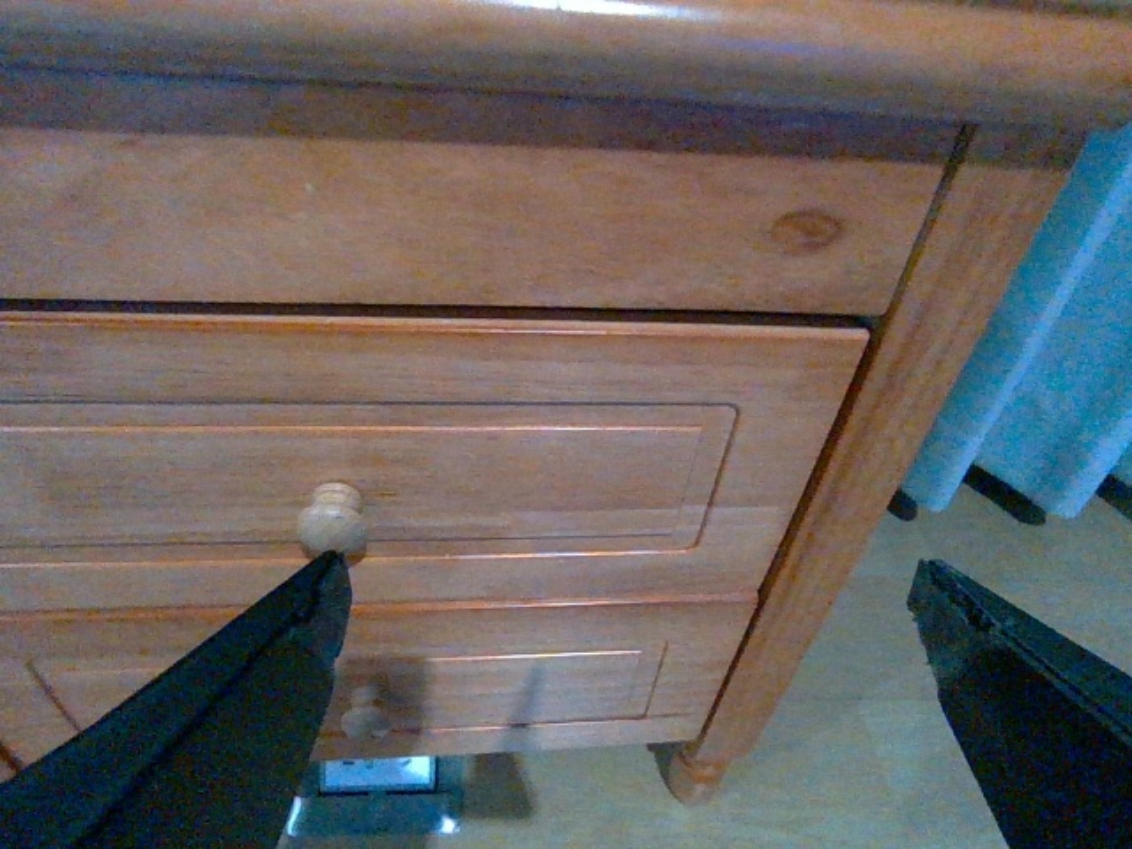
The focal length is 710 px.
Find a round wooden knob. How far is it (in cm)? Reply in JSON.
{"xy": [331, 517], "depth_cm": 25.3}
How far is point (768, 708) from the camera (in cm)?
41.2
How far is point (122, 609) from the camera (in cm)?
29.2
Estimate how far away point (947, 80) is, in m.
0.18
